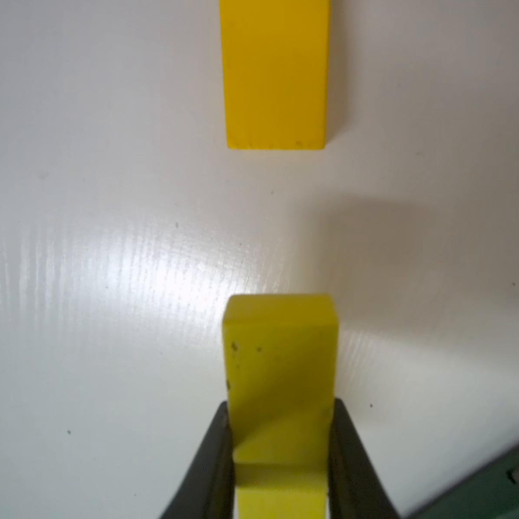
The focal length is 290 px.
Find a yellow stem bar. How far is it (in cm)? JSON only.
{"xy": [276, 72], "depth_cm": 7.9}
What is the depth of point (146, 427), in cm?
13.7
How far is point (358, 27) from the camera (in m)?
0.088
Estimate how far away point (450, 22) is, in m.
0.087
